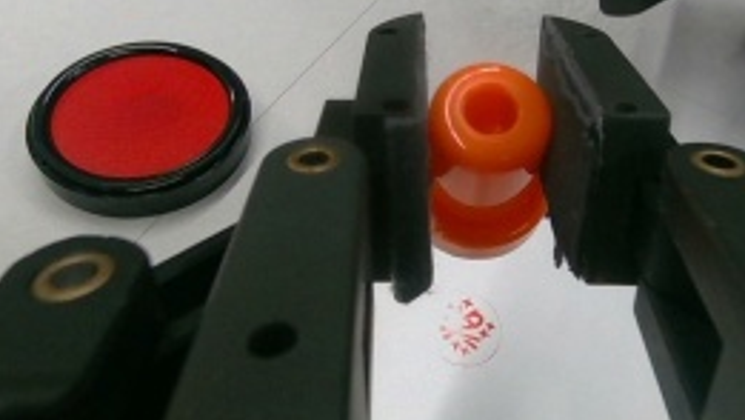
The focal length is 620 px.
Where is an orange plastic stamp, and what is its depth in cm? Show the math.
Location: (486, 121)
Endpoints: (489, 64), (489, 255)
Size in pixels = 255 − 64 = 191 px
Real size ≈ 3.3 cm
Distance from the camera = focal length × real size / size in pixels = 620 × 3.3 / 191 = 10.7 cm
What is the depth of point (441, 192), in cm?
10.5
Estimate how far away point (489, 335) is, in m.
0.188
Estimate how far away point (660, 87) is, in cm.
27.9
